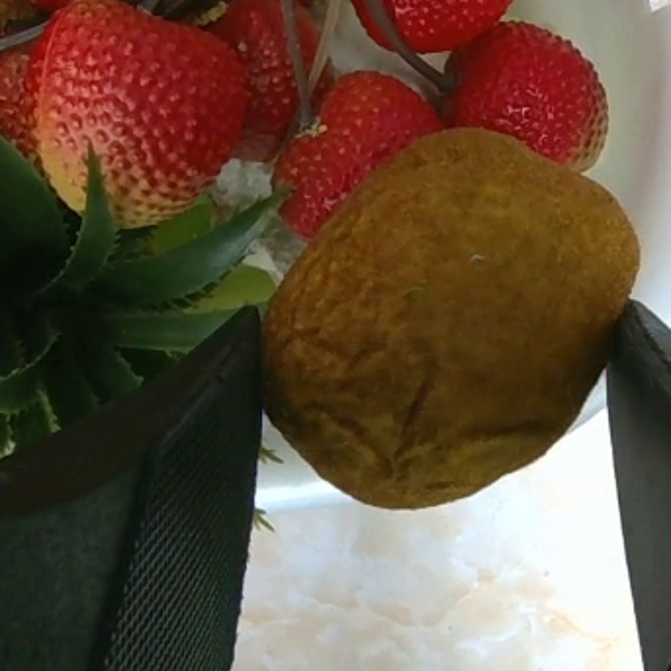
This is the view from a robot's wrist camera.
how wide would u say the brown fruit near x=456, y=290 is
Somewhere near 0.049 meters.
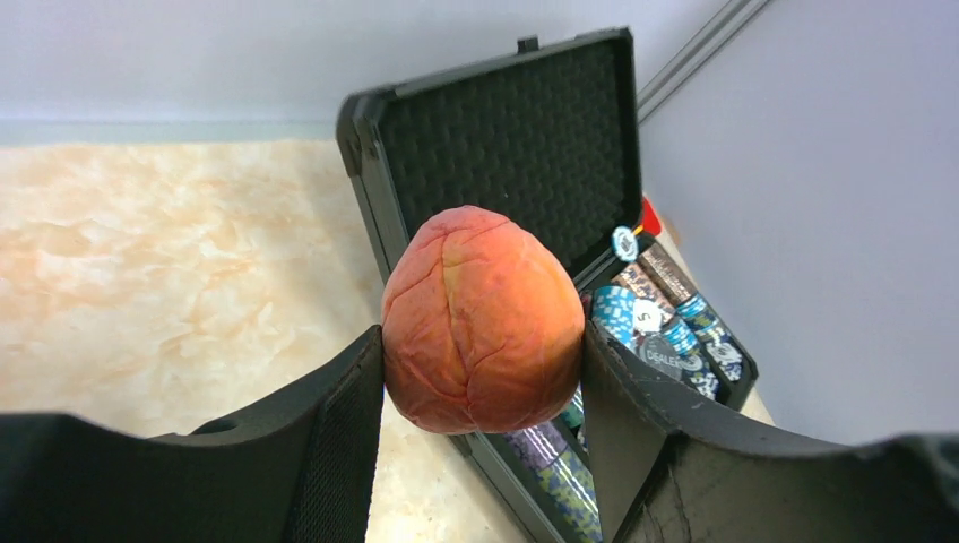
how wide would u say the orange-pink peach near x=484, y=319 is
Somewhere near 0.056 meters.
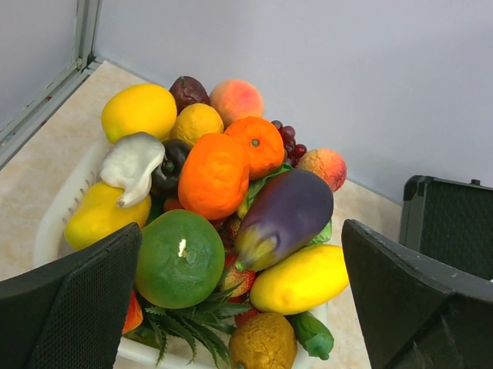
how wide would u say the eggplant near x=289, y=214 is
Somewhere near 0.062 meters.
